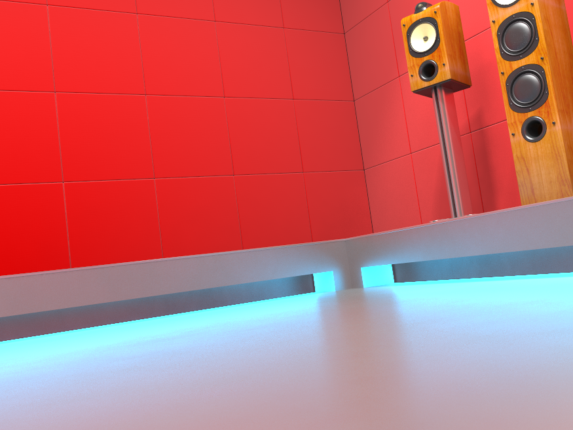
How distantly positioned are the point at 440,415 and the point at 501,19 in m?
2.14

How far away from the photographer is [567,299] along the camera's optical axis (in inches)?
49.9

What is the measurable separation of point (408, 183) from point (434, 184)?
0.23 metres

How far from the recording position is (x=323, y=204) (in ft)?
12.7

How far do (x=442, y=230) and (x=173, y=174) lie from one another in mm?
1700

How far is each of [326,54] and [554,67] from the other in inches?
82.5

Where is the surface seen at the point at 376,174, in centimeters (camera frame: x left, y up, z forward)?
(-61, 27, 396)

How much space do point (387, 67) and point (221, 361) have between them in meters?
3.11

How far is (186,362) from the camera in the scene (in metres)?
1.06

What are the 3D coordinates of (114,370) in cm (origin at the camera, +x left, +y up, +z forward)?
(32, -29, 108)

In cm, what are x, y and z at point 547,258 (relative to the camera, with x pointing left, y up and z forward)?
(-97, -16, 216)

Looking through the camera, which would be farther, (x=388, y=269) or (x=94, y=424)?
(x=388, y=269)

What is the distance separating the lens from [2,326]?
2.35 metres

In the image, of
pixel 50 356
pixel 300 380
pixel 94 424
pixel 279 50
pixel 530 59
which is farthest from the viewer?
pixel 279 50

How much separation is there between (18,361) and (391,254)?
166 centimetres

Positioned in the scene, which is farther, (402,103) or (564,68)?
(402,103)

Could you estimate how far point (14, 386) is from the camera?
3.41 feet

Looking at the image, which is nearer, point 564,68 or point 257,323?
point 257,323

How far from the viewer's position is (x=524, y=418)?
19.0 inches

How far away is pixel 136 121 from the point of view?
3.35 meters

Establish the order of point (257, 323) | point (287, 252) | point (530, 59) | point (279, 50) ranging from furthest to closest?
point (279, 50), point (287, 252), point (530, 59), point (257, 323)

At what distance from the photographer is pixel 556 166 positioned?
7.08ft

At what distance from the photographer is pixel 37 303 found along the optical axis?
2236 millimetres
